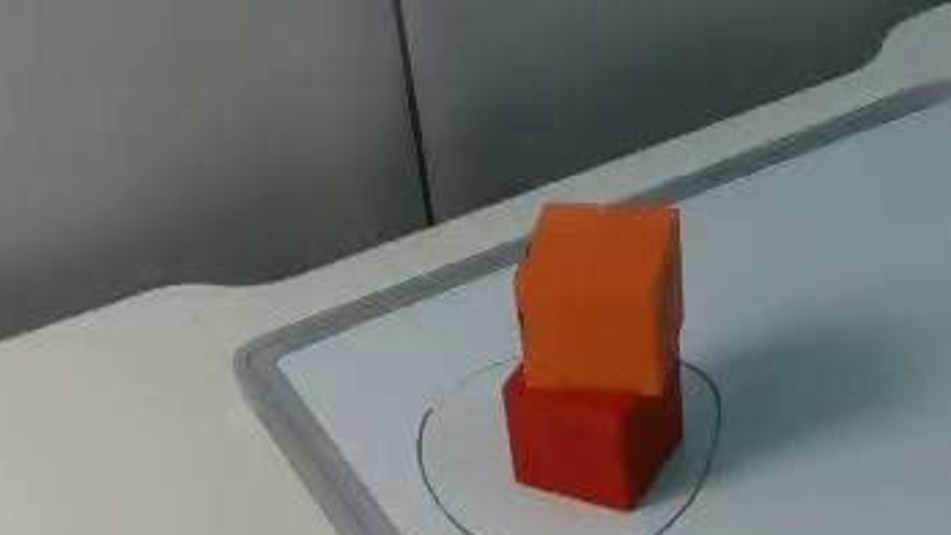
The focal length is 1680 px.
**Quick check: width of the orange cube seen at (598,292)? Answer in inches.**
2.3 in

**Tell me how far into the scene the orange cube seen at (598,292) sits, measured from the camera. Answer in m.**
0.572 m

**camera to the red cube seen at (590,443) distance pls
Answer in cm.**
61.2 cm

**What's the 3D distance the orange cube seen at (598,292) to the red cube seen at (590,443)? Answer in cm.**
6.4 cm

